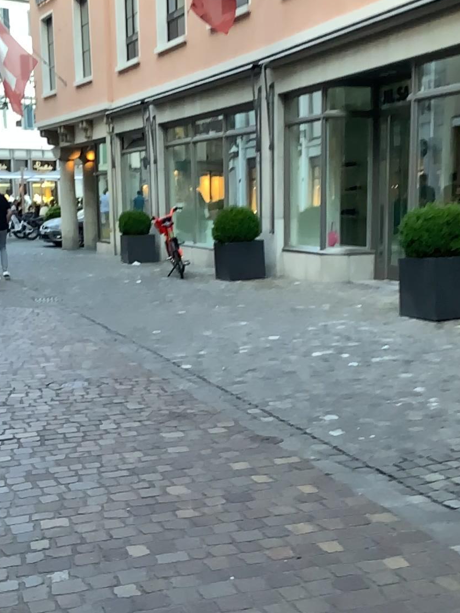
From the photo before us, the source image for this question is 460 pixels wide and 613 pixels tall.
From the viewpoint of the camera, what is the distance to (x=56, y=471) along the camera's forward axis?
400 cm

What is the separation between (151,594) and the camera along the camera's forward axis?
271 centimetres

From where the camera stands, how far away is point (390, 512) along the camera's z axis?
3451 mm

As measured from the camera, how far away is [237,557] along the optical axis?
3001mm

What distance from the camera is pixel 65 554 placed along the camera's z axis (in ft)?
9.99

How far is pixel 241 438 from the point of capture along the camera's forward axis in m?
4.55

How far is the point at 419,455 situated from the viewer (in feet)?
13.8

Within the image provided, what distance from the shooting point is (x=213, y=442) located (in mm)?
4471
